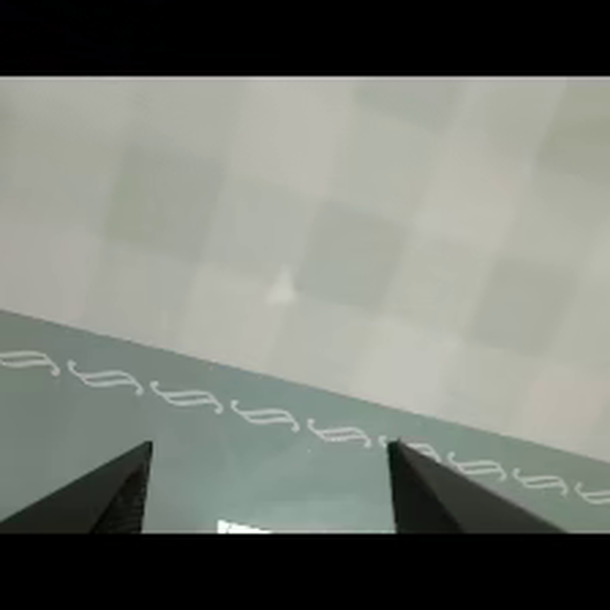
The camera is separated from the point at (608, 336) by 11 inches.
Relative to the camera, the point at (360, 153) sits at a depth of 10 inches.
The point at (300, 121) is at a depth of 10 inches.
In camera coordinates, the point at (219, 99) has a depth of 10 inches.
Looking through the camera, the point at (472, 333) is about 11 inches away.
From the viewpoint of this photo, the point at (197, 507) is 11 inches away.
